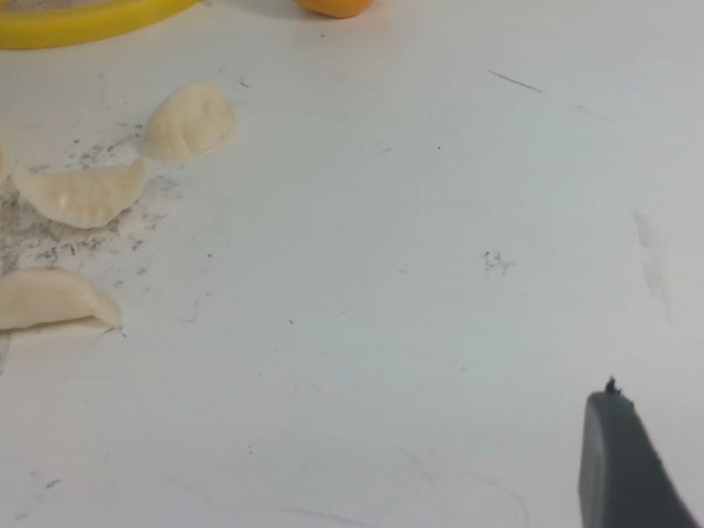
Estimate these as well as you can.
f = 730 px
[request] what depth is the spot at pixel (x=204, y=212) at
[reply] 0.368 metres.
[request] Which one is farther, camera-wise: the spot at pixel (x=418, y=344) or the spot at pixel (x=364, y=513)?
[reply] Farther: the spot at pixel (x=418, y=344)
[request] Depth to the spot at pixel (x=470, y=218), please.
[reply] 0.338 metres or so.
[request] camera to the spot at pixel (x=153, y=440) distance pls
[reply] It's 0.272 metres away.
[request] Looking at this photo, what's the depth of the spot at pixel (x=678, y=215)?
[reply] Roughly 0.321 metres from the viewpoint.
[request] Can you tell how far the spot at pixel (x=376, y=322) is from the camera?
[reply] The spot at pixel (x=376, y=322) sits about 0.299 metres away.
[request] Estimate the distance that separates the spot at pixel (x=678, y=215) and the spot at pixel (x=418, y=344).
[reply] Estimated: 0.135 metres.
